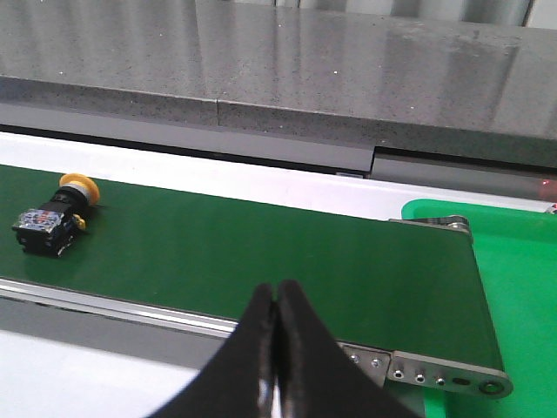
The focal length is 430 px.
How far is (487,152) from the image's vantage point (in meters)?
0.55

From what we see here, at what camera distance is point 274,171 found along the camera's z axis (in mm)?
625

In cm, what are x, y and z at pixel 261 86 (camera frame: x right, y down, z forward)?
(-2.1, -16.6, 63.5)

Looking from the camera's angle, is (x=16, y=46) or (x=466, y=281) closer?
(x=466, y=281)

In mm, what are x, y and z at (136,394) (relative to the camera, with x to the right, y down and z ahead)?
(-111, 156, 345)

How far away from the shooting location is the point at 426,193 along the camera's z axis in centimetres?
59.4

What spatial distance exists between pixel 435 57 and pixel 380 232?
521 mm

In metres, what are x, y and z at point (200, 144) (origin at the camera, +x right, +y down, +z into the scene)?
(-0.112, -0.082, 0.641)

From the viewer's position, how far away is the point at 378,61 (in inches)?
29.87

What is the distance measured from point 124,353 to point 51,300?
75 millimetres

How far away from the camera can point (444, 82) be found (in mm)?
684

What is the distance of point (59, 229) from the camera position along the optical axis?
14.18 inches

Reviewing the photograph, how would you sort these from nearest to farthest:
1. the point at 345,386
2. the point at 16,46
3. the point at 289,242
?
the point at 345,386 → the point at 289,242 → the point at 16,46

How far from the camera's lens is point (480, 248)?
0.50 metres

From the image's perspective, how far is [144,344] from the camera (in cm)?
35.6

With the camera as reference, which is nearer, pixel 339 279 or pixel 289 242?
pixel 339 279

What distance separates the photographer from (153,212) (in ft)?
1.37

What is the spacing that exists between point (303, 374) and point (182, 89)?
588 millimetres

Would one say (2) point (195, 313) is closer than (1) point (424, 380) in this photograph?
No

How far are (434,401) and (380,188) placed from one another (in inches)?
13.11

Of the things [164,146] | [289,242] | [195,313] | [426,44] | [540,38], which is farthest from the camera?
[540,38]

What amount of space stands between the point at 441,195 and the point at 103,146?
1.654 feet

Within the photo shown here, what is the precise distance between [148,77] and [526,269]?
0.56m
